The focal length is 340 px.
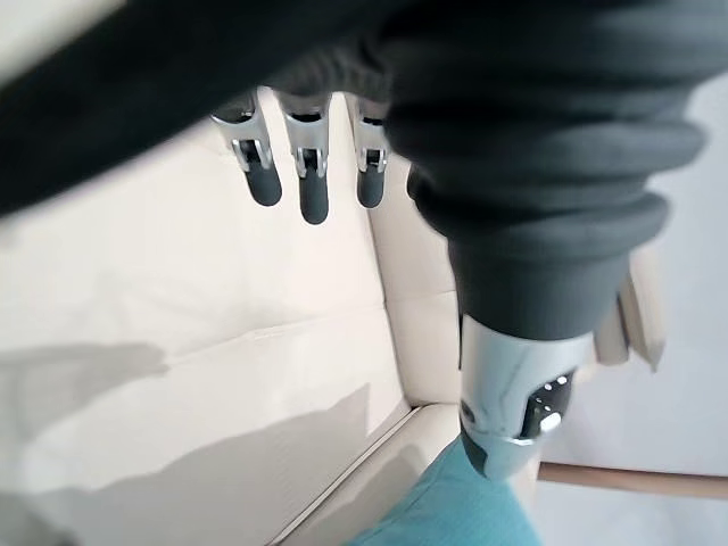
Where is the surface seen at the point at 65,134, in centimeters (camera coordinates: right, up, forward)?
(-5.8, 2.8, 6.5)

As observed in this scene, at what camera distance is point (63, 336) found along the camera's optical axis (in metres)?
0.204

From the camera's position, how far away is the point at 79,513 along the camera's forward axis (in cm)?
19.7

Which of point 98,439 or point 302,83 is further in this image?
point 98,439

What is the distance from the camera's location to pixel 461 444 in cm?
38.0

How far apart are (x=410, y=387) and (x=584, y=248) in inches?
23.57

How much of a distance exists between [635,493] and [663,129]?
1031 millimetres

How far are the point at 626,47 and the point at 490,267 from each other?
34 millimetres

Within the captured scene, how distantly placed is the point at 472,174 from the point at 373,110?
7.4cm

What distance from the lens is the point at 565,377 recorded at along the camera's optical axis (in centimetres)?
7.2

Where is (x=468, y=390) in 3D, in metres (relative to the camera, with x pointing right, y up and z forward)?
(0.024, -0.027, 0.084)

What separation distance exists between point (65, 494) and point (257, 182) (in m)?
0.207

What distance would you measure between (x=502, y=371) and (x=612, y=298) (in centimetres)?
2.5

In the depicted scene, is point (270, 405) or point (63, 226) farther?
point (270, 405)

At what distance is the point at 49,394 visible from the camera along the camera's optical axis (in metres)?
0.195

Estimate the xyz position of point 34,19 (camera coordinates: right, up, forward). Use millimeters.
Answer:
(-204, 158, 202)

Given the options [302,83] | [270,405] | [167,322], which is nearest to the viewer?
[302,83]

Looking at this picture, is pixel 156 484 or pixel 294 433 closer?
pixel 156 484

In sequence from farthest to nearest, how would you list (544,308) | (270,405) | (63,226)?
(270,405) > (63,226) > (544,308)

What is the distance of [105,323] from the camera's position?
0.736 ft

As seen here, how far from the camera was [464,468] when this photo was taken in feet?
1.080

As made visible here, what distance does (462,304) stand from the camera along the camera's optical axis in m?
0.075

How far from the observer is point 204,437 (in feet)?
0.900
